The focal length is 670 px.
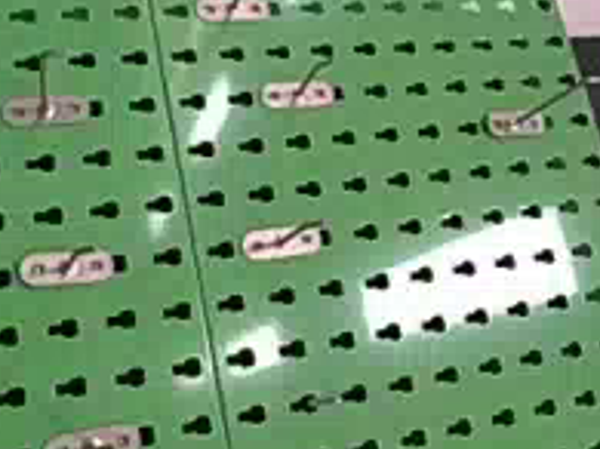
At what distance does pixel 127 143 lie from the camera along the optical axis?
59.8 centimetres

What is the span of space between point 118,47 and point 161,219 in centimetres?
17.6

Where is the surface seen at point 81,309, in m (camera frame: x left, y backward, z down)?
(0.185, -0.540, 0.071)

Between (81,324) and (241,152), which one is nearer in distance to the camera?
(81,324)

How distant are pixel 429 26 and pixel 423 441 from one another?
0.445 meters

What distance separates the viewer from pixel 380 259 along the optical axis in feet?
2.177

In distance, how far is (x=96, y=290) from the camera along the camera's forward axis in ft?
1.804

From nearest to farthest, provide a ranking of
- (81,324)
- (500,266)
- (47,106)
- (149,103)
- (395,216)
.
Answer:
1. (81,324)
2. (47,106)
3. (149,103)
4. (395,216)
5. (500,266)

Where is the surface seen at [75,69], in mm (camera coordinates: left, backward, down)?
(209, -600, -145)

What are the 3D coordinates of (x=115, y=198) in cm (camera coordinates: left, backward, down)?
(16.5, -57.8, -2.3)

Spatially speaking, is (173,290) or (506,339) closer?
(173,290)

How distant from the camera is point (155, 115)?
2.020 feet

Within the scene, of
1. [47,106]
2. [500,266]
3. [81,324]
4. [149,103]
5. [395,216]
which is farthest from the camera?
[500,266]

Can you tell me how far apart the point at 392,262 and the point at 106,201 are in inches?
11.13

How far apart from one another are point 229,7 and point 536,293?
432 millimetres

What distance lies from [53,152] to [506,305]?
469 mm

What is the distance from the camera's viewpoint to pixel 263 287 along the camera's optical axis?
609 millimetres

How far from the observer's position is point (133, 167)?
1.946 feet

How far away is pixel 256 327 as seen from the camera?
59.7cm

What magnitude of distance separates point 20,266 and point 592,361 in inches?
22.74

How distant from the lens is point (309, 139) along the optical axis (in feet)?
2.205

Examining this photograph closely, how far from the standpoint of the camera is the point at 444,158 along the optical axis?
2.382 feet
